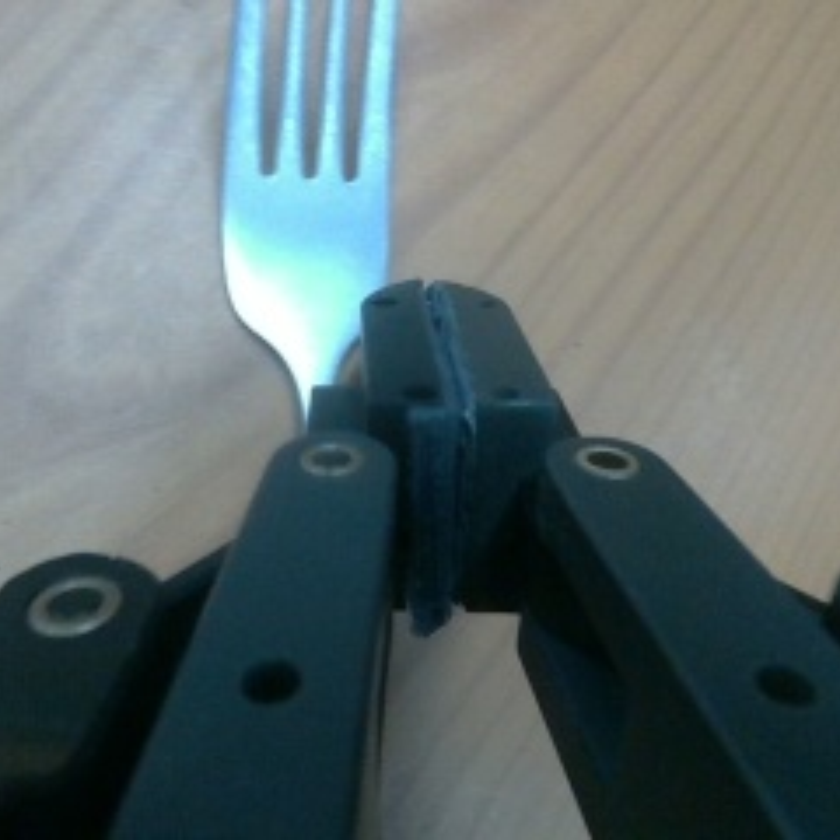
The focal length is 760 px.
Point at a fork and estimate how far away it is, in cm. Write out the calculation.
Pixel: (306, 201)
Edge pixels: (222, 202), (386, 209)
Size in pixels = sqrt((386 - 222)^2 + (209 - 202)^2) = 164 px
Real size: about 2.4 cm
Distance from the camera = focal length * real size / size in pixels = 760 * 2.4 / 164 = 11.1 cm
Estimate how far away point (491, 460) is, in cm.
7.6
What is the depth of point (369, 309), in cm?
10.1
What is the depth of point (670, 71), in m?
0.129
